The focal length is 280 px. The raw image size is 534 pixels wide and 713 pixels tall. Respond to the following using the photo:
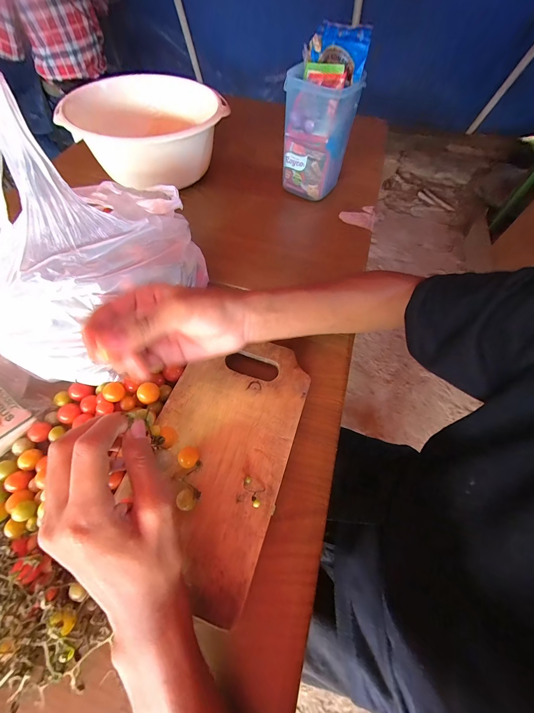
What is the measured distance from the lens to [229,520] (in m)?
0.238

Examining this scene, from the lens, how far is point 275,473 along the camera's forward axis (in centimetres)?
25.9

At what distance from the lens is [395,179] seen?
1951mm

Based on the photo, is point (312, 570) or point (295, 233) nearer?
point (312, 570)

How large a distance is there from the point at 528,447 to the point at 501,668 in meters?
0.145

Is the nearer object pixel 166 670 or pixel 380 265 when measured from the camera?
pixel 166 670

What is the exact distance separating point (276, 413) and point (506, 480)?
0.203 meters

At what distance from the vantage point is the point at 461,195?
1.904 metres

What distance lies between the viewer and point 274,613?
21.9 centimetres

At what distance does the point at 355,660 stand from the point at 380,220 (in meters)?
1.948

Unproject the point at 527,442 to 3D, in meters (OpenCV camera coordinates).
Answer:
(0.204, 0.068, 0.218)

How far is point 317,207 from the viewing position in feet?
1.592

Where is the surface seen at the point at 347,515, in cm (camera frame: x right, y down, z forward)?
(11.0, 21.7, 38.1)

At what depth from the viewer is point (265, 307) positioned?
257 mm

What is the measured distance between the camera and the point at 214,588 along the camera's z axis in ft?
0.706

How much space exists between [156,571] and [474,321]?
1.054 ft

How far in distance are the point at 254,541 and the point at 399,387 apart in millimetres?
1080

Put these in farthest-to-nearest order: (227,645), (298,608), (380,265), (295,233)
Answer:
(380,265), (295,233), (298,608), (227,645)

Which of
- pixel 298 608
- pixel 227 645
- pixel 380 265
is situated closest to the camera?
pixel 227 645

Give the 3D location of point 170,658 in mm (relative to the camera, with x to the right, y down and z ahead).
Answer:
(-56, 174, 161)

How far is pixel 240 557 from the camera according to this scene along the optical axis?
0.226 meters

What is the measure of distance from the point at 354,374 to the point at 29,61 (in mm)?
1791

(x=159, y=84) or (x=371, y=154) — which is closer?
(x=159, y=84)
